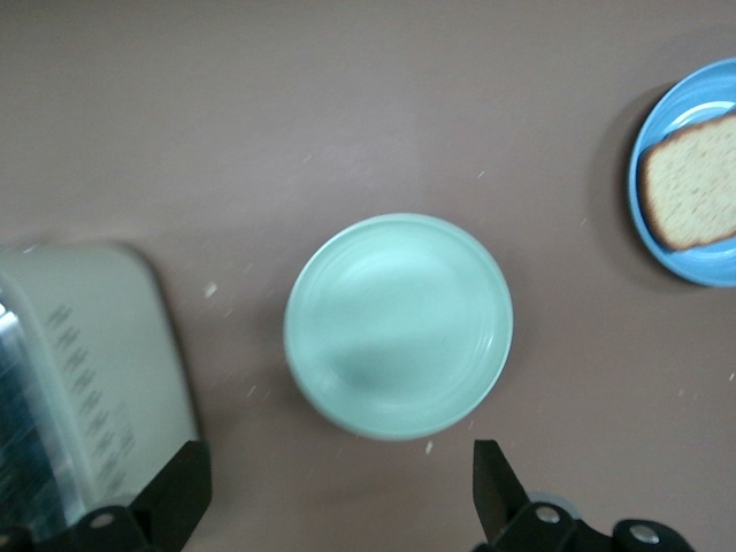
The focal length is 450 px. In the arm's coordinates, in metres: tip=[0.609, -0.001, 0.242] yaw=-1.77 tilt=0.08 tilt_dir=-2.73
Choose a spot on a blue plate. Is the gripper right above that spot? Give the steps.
Blue plate: pixel (704, 97)
Where the gripper would land: (348, 309)
Error right in the image ≈ 0.321 m
Error up in the image ≈ 0.184 m
Image right, in the arm's axes = (cos(yaw), sin(yaw)) = (cos(-1.77), sin(-1.77)) = (-0.198, -0.980)
Image up, in the arm's axes = (-sin(yaw), cos(yaw)) = (0.980, -0.198)
Move = error right × image right + error up × image up = 0.321 × (-0.198, -0.980) + 0.184 × (0.980, -0.198) = (0.117, -0.351) m
New position = tip + move = (0.609, -0.001) + (0.117, -0.351) = (0.726, -0.352) m
Distance to move = √(0.117² + (-0.351)²) = 0.370 m
Lined up (within 0.02 m)? 0.370 ≥ 0.02, so no
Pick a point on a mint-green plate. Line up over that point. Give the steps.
Mint-green plate: pixel (399, 322)
Where the gripper would land: (348, 309)
Error right in the image ≈ 0.046 m
Error up in the image ≈ -0.014 m
Image right, in the arm's axes = (cos(yaw), sin(yaw)) = (cos(-1.77), sin(-1.77)) = (-0.198, -0.980)
Image up, in the arm's axes = (-sin(yaw), cos(yaw)) = (0.980, -0.198)
Move = error right × image right + error up × image up = 0.046 × (-0.198, -0.980) + (-0.014) × (0.980, -0.198) = (-0.023, -0.042) m
New position = tip + move = (0.609, -0.001) + (-0.023, -0.042) = (0.586, -0.043) m
Distance to move = √((-0.023)² + (-0.042)²) = 0.048 m
Lined up before moving (within 0.02 m)? 0.048 ≥ 0.02, so no
